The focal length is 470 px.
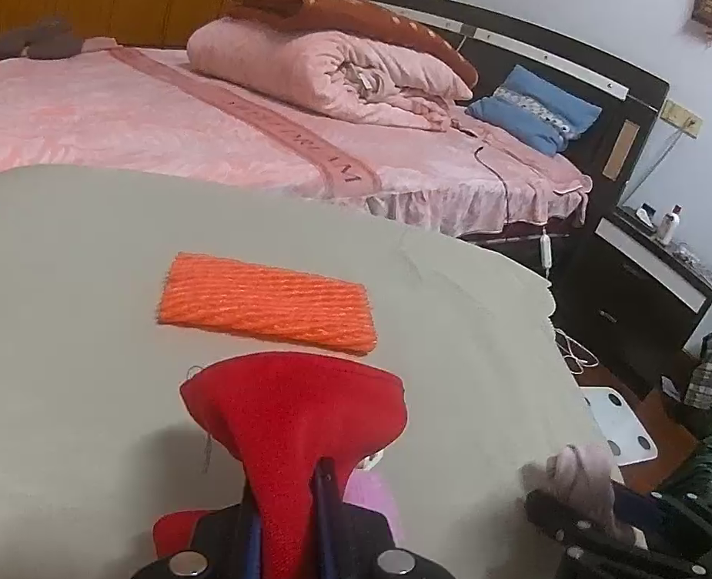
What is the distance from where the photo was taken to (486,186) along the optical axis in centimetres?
115.9

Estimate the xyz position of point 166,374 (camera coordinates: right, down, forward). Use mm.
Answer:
(-98, 43, 227)

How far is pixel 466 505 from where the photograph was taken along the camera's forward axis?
21.9 cm

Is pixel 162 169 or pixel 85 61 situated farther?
pixel 85 61

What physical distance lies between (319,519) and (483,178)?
119.0 centimetres

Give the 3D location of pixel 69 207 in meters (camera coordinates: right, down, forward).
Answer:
(-0.230, -0.074, 0.332)

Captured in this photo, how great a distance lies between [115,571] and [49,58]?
1.70 metres

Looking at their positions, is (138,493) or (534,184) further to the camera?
(534,184)

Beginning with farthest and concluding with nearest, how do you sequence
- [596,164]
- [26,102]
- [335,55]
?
[596,164] → [335,55] → [26,102]

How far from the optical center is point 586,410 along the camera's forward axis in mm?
333

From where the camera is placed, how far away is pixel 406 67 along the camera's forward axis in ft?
3.96

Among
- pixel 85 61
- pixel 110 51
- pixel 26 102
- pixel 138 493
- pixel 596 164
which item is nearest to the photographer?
pixel 138 493

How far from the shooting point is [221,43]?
1208 mm

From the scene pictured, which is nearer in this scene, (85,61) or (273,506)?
(273,506)

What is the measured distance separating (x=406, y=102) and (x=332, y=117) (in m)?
0.30

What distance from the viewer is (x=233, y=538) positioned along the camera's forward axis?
78 millimetres

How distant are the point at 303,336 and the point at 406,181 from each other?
2.398 feet

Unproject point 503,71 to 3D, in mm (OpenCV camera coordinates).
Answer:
(686, -995, 1910)

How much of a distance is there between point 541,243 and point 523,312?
1.11 m

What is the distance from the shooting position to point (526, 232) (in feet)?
4.58

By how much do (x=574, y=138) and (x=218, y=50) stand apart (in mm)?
1307

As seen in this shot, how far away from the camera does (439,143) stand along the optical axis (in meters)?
1.27

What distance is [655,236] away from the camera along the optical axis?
1.39m
